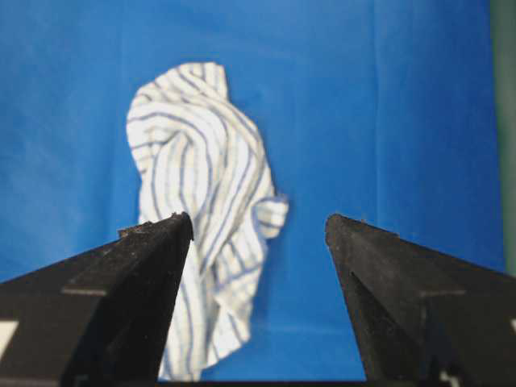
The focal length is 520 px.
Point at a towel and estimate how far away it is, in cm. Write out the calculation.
Pixel: (197, 151)
Edges: (193, 63), (232, 351)
Apparent size = sqrt((232 - 193)^2 + (351 - 63)^2) = 291 px
True size ≈ 28.1 cm
Distance = focal length * true size / apparent size = 520 * 28.1 / 291 = 50.2 cm
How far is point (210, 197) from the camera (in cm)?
49.4
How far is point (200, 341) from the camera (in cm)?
47.5
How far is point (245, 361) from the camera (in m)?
0.493
